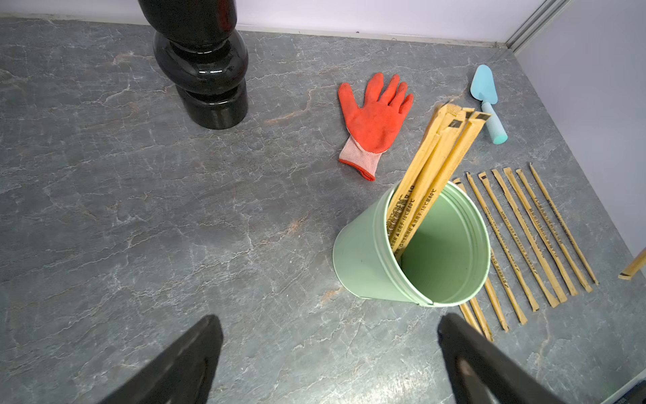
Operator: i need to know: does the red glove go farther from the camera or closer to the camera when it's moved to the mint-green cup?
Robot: Closer.
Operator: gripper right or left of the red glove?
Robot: Left.
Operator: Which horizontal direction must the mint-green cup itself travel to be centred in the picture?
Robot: Left.
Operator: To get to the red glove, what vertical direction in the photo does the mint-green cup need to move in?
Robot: Up.
